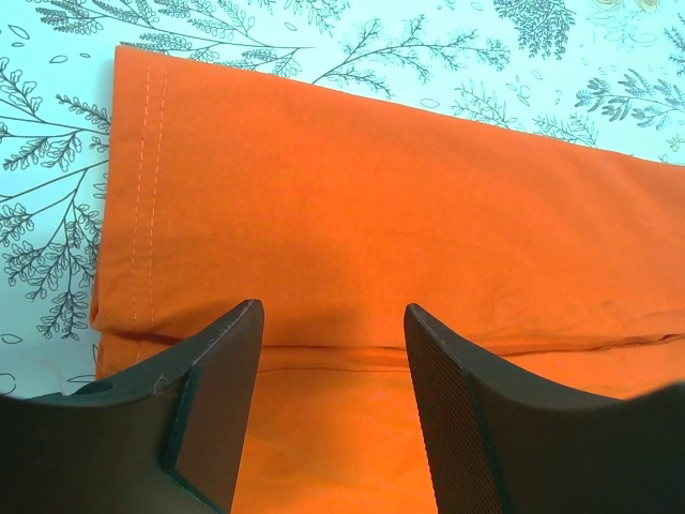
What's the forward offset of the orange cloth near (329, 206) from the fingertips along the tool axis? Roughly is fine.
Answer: I'd say 5 cm.
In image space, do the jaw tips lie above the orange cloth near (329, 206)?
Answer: No.
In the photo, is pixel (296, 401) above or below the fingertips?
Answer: In the photo, pixel (296, 401) is below the fingertips.
